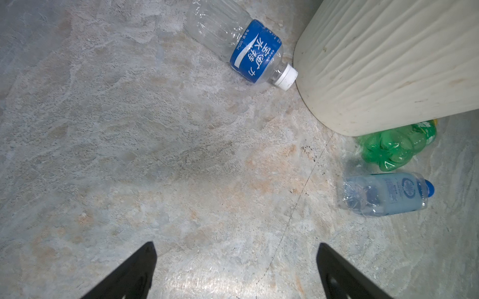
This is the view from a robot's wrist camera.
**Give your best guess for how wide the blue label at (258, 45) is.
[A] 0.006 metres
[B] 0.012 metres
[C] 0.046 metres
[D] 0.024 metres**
[C] 0.046 metres

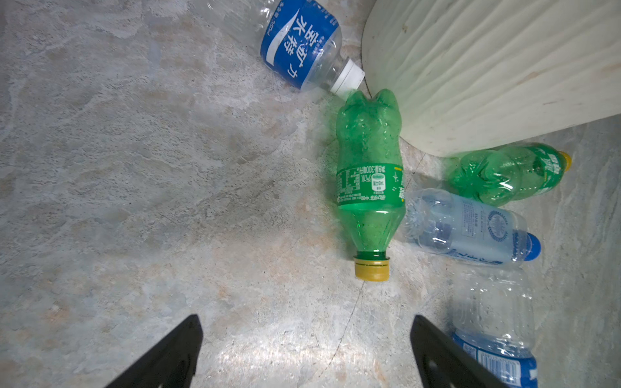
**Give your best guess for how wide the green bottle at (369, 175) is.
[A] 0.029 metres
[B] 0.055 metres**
[B] 0.055 metres

